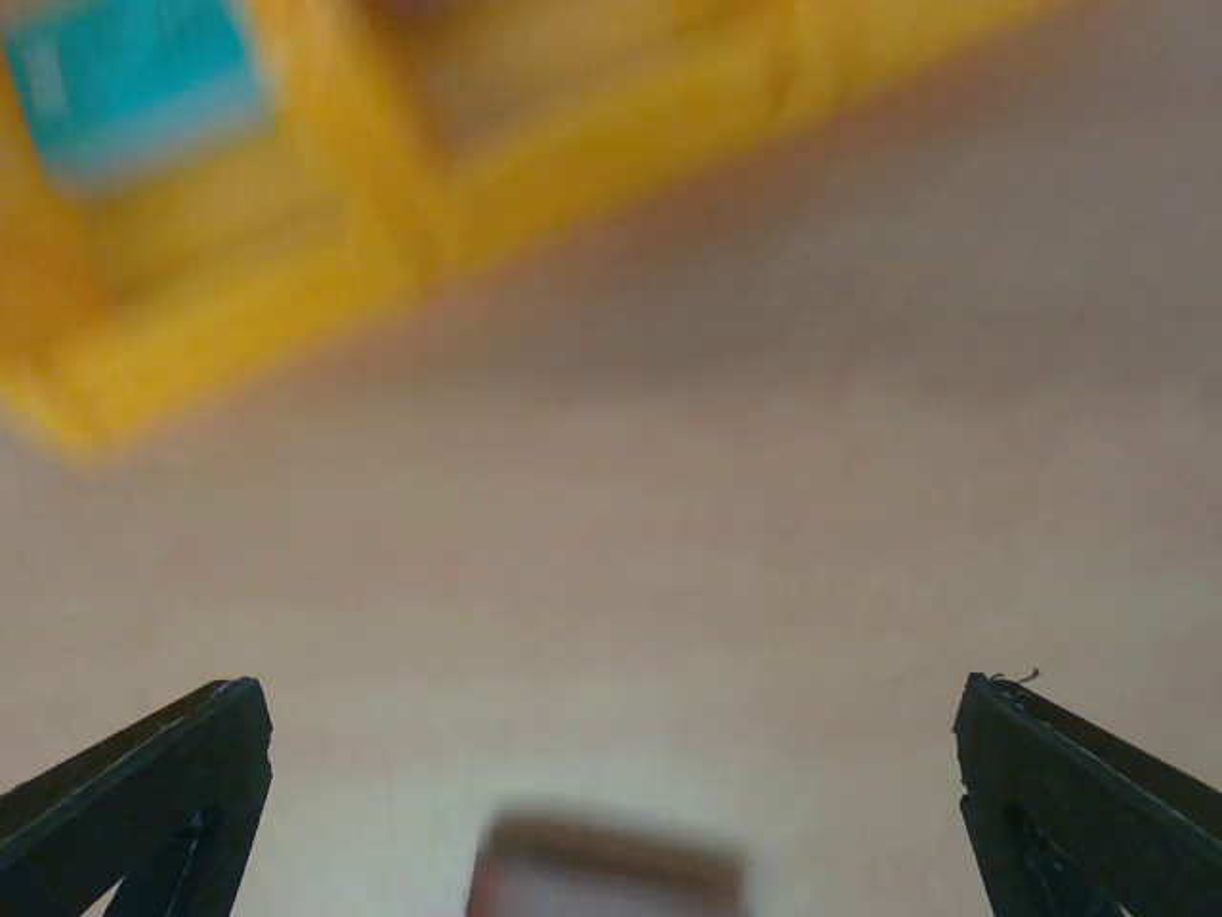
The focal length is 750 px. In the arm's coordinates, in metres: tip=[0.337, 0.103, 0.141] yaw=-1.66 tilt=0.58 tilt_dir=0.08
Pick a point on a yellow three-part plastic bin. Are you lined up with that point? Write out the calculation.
Yellow three-part plastic bin: at (516, 85)
Where the gripper would land: (658, 618)
Error right in the picture ~ -0.044 m
Error up in the picture ~ 0.169 m
Picture right, in the arm's axes = (cos(yaw), sin(yaw)) = (cos(-1.66), sin(-1.66)) = (-0.089, -0.996)
Picture up, in the arm's axes = (-sin(yaw), cos(yaw)) = (0.996, -0.089)
Move = error right * picture right + error up * picture up = -0.044 * (-0.089, -0.996) + 0.169 * (0.996, -0.089) = (0.172, 0.029) m
Target = tip + move = (0.337, 0.103) + (0.172, 0.029) = (0.509, 0.132) m
Length of the move = sqrt(0.172**2 + 0.029**2) = 0.174 m
Lined up (within 0.02 m)? 0.174 >= 0.02, so no
